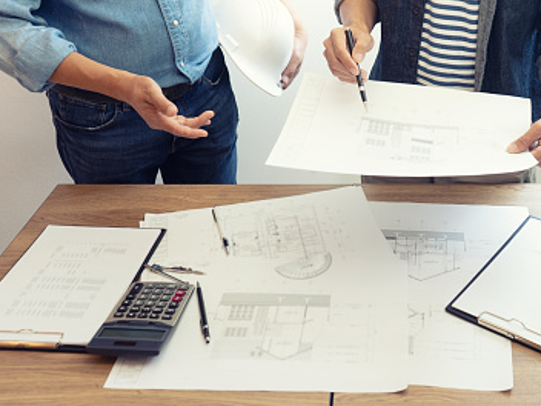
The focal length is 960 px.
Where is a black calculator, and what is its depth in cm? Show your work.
Pixel: (142, 319)
Edges: (89, 352), (192, 285)
Span in pixels = √((192 − 89)² + (352 − 285)²) = 123 px
Actual span ≈ 18.0 cm
Distance from the camera = focal length × actual span / span in pixels = 960 × 18.0 / 123 = 140.5 cm
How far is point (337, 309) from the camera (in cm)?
144.3
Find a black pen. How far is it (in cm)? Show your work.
Pixel: (358, 76)
Edges: (346, 28), (366, 109)
Span in pixels = √((366 − 346)² + (109 − 28)²) = 83 px
Actual span ≈ 14.3 cm
Distance from the camera = focal length × actual span / span in pixels = 960 × 14.3 / 83 = 165.4 cm
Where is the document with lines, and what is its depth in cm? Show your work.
Pixel: (282, 300)
Edges: (119, 359), (404, 282)
Span in pixels = √((404 − 119)² + (359 − 282)²) = 295 px
Actual span ≈ 44.8 cm
Distance from the camera = focal length × actual span / span in pixels = 960 × 44.8 / 295 = 145.8 cm
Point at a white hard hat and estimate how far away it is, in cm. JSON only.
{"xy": [255, 37], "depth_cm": 179.9}
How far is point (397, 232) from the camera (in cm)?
160.8
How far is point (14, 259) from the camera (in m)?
1.552
